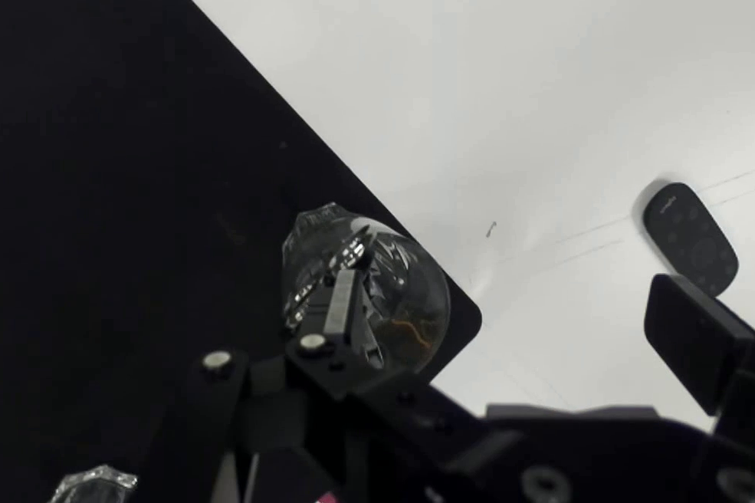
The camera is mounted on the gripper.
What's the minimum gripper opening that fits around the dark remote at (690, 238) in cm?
5.8 centimeters

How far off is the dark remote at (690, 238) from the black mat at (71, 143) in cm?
46.0 centimeters

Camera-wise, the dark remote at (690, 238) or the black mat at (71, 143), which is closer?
The black mat

